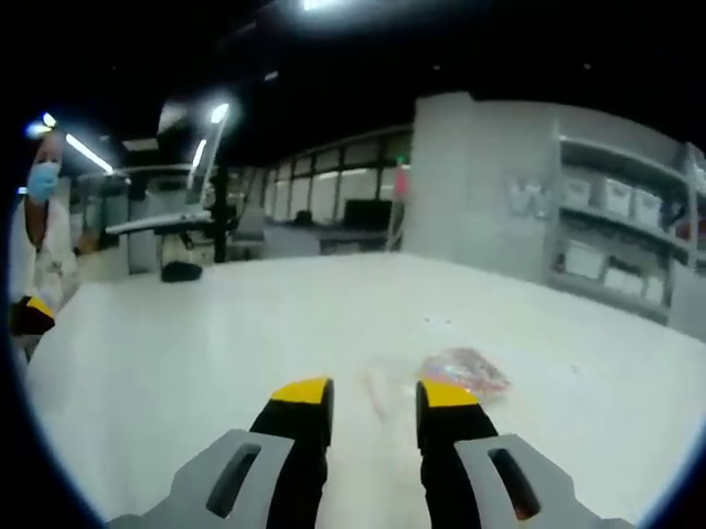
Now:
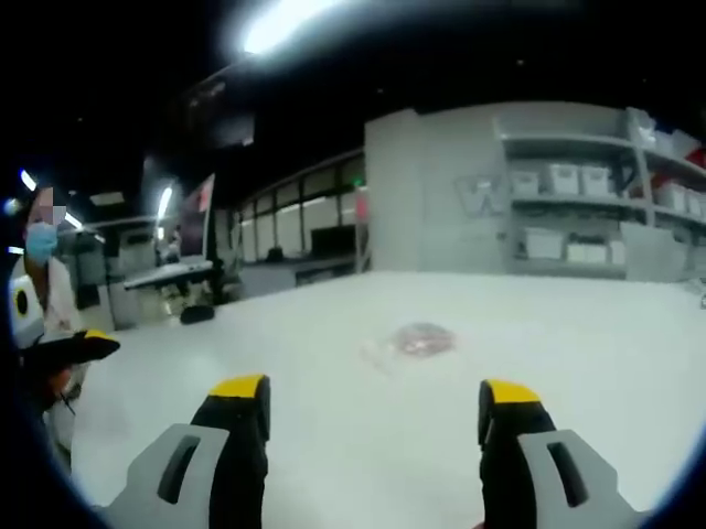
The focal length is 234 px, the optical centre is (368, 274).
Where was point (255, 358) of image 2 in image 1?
[207, 355]
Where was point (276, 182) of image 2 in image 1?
[317, 146]
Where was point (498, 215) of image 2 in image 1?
[542, 220]
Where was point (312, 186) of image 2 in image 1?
[354, 156]
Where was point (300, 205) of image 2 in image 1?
[339, 173]
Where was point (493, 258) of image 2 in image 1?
[530, 264]
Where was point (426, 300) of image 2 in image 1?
[465, 303]
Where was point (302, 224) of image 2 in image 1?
[338, 192]
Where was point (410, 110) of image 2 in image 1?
[466, 94]
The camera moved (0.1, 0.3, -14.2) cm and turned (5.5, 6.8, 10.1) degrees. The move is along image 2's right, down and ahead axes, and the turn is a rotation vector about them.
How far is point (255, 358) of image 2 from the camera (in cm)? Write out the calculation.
In image 1: (207, 355)
Lens distortion: too large to triangulate
Estimated depth ≈ 29.5 cm
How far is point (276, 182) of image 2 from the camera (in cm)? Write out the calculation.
In image 1: (317, 146)
Lens distortion: too large to triangulate
Estimated depth ≈ 451.2 cm
